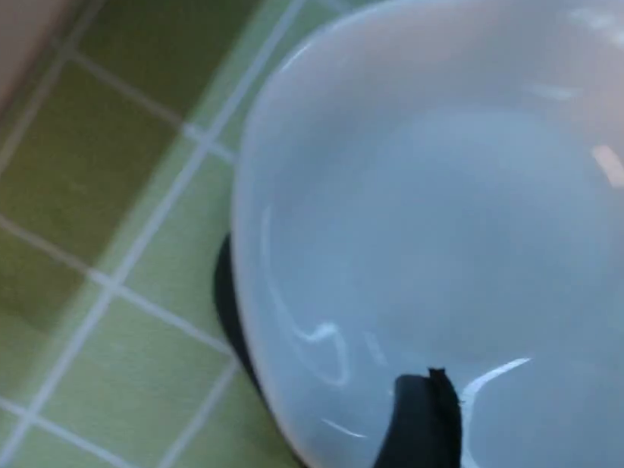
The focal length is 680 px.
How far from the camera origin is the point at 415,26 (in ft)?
0.462

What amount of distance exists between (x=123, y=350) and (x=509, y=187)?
0.105 metres

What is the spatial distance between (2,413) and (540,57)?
0.157 metres

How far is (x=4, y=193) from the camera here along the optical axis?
0.561 feet

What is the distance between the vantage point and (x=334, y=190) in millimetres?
159

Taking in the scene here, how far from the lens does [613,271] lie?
16.7cm

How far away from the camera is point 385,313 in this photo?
0.169 metres

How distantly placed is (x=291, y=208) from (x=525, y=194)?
57 millimetres

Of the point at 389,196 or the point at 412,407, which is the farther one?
the point at 389,196

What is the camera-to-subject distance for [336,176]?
15.7cm

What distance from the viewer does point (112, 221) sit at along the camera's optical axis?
6.82 inches

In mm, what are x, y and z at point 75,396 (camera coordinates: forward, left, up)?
(178, 60, -42)

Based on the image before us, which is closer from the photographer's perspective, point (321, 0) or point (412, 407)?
point (412, 407)

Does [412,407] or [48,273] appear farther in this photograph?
[48,273]

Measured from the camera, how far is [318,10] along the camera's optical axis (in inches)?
6.36

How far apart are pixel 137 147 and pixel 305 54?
5.4 centimetres

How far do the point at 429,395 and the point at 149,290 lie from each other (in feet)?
0.306

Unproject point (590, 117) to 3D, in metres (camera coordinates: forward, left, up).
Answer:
(0.157, -0.064, 0.027)

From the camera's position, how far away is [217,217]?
17.1 centimetres

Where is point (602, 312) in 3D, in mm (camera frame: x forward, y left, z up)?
(168, -73, -20)

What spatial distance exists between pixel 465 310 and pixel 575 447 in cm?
4.2
